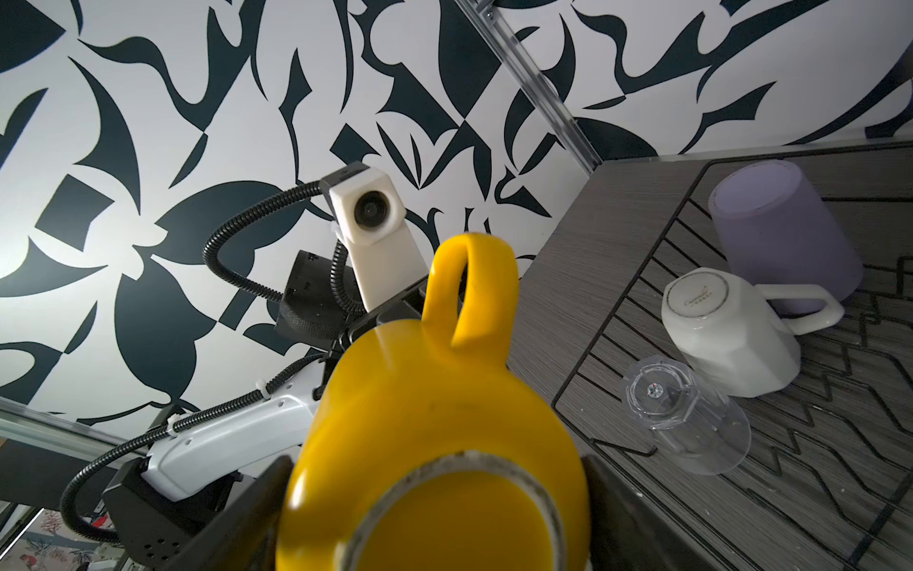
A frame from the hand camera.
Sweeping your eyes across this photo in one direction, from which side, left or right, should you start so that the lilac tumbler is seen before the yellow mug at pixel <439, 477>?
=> right
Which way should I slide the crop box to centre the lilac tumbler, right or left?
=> right
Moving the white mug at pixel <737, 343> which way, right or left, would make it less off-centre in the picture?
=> left
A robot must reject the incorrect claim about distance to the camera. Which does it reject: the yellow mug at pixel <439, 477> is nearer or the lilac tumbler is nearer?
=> the lilac tumbler is nearer
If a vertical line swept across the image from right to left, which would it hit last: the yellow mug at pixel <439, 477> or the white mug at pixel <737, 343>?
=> the yellow mug
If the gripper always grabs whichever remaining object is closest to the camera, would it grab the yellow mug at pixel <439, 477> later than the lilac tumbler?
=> no
